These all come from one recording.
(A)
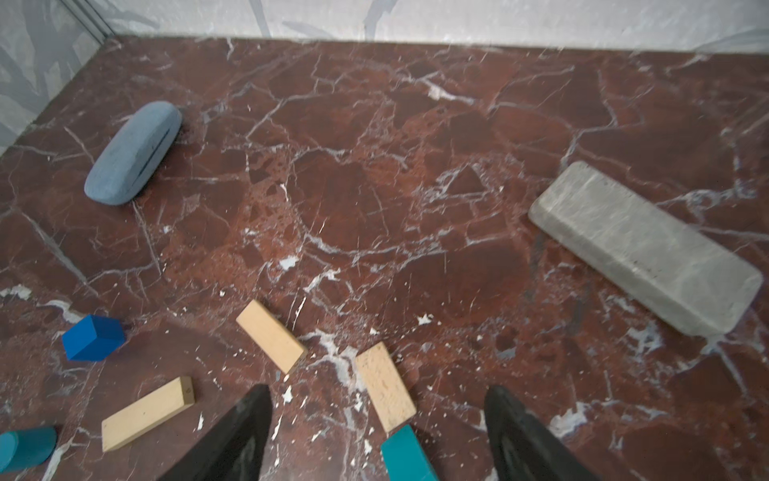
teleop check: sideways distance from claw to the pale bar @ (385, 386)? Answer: Right: 0.011 m.
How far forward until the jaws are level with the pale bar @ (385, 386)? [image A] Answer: 0.092 m.
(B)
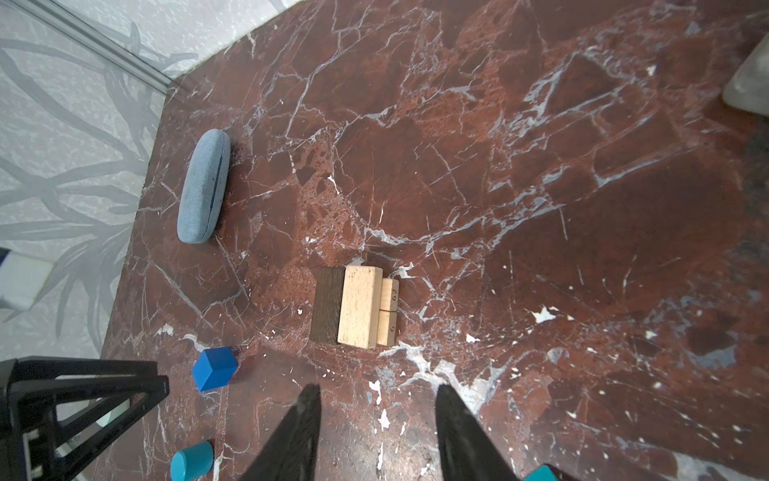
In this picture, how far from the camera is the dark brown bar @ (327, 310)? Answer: 0.232 m.
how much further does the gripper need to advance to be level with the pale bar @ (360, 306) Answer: 0.111 m.
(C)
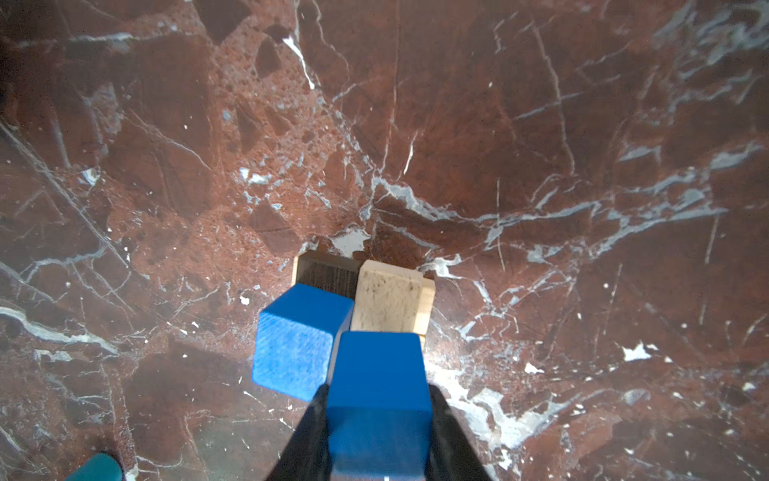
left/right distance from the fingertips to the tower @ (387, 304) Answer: Right: 0.007 m.
